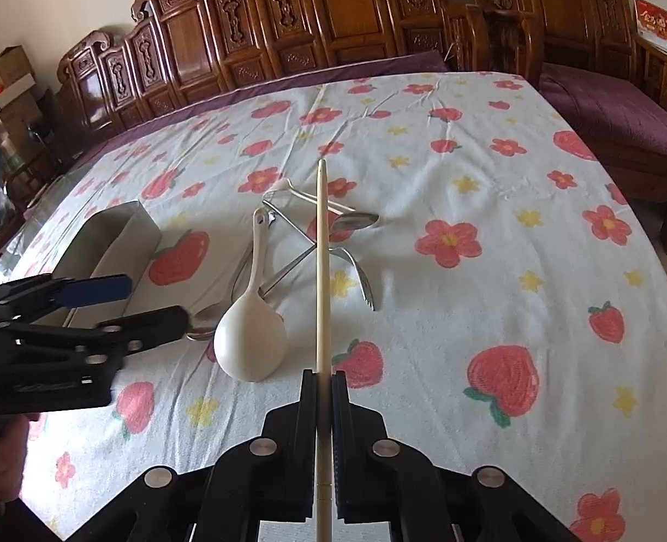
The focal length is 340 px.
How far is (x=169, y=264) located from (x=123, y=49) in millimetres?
1617

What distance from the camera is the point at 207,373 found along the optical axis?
0.774 feet

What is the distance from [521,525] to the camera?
0.047 meters

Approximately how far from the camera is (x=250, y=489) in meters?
0.060

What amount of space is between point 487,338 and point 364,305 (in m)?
0.092

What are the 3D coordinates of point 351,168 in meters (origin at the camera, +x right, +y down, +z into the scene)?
(0.021, -0.118, 0.373)

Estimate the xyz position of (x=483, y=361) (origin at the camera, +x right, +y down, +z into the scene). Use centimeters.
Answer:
(9.7, 5.6, 19.7)

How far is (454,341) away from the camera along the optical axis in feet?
0.693

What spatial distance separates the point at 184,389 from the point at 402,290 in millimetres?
184

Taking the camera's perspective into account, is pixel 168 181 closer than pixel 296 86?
Yes

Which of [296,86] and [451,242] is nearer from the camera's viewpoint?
[451,242]

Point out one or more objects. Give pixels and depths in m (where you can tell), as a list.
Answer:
- grey utensil tray (117, 242): 0.299 m
- large white rice spoon (252, 335): 0.223 m
- pale chopstick (321, 270)

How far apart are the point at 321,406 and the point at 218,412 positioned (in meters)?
0.142

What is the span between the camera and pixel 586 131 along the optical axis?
57.2cm

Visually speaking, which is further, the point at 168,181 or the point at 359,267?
the point at 168,181

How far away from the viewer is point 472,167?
33.1 cm

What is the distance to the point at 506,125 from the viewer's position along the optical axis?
0.383 meters

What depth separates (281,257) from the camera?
300 mm
